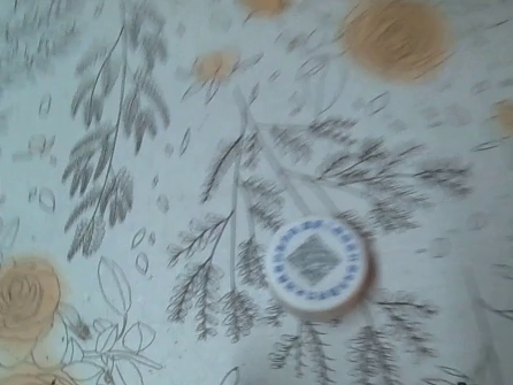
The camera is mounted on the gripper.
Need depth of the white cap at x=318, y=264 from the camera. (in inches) Roughly 5.3 inches from the viewpoint.
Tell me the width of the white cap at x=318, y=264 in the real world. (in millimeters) Close to 30 millimeters.
